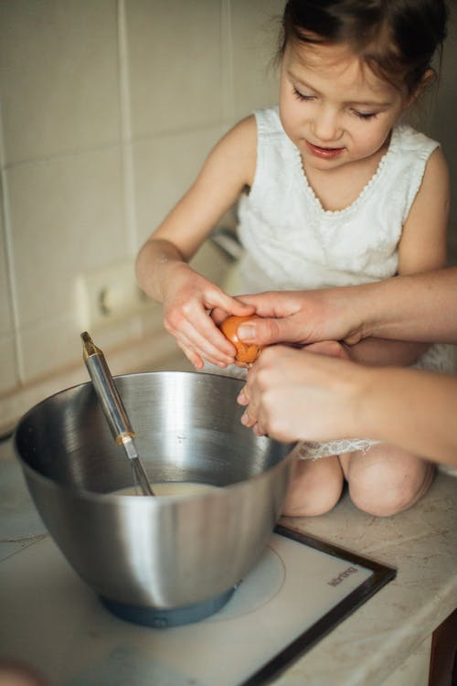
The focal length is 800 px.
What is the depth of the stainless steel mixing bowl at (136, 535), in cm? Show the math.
Opposite edges: (15, 453), (293, 453)
Physical size: about 22.4 cm
Size in the image = 293 - 15 = 278 px
Depth = focal length * physical size / size in the image = 800 * 22.4 / 278 = 64.5 cm
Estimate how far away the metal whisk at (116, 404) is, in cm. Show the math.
Opposite edges: (83, 331), (147, 495)
Physical size: about 15.4 cm
Size in the image = sqrt((147 - 83)^2 + (495 - 331)^2) = 176 px
Depth = focal length * physical size / size in the image = 800 * 15.4 / 176 = 70.0 cm
